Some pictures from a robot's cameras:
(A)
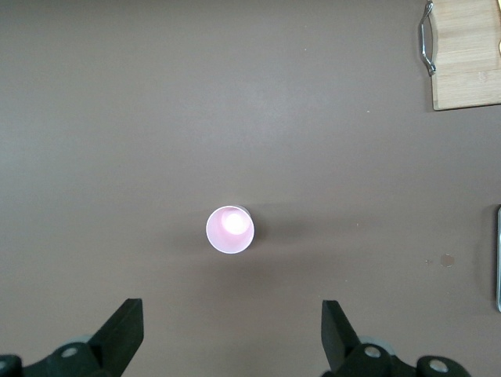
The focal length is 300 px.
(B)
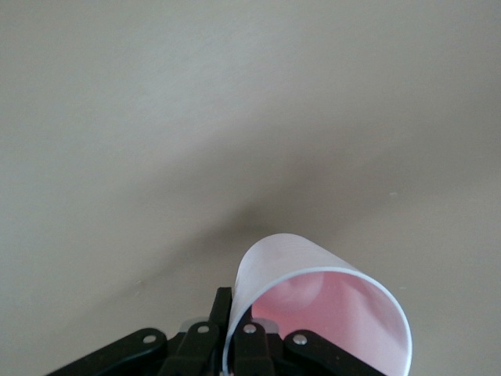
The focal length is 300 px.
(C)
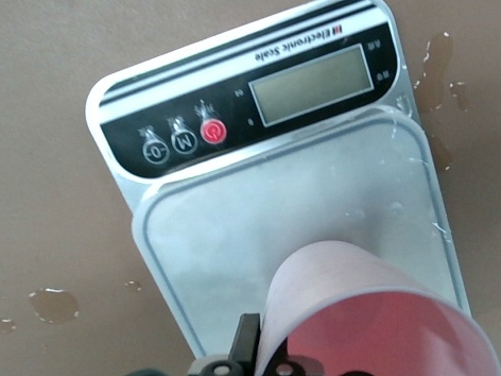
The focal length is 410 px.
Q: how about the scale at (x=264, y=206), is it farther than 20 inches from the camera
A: no
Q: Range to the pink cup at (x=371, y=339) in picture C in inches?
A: The pink cup at (x=371, y=339) in picture C sits 7.7 inches from the camera.
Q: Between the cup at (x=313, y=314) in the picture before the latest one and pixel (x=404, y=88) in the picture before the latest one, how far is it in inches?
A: Straight-line distance, pixel (x=404, y=88) in the picture before the latest one to the cup at (x=313, y=314) in the picture before the latest one: 8.4 inches.
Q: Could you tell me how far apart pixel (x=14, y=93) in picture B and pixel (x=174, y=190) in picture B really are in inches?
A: The distance of pixel (x=14, y=93) in picture B from pixel (x=174, y=190) in picture B is about 6.0 inches.
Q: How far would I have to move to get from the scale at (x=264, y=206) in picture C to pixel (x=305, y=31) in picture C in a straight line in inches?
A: The distance separating the scale at (x=264, y=206) in picture C and pixel (x=305, y=31) in picture C is roughly 3.2 inches.
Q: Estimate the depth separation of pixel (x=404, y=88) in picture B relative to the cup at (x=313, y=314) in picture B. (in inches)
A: The additional distance from the camera to pixel (x=404, y=88) in picture B, beyond the cup at (x=313, y=314) in picture B, is 3.0 inches.
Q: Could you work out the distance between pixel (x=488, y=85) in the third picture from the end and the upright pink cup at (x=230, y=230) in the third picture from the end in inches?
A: distance from pixel (x=488, y=85) in the third picture from the end to the upright pink cup at (x=230, y=230) in the third picture from the end is roughly 20.1 inches
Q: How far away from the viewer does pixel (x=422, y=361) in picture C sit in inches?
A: The camera sees pixel (x=422, y=361) in picture C at a depth of 6.5 inches.
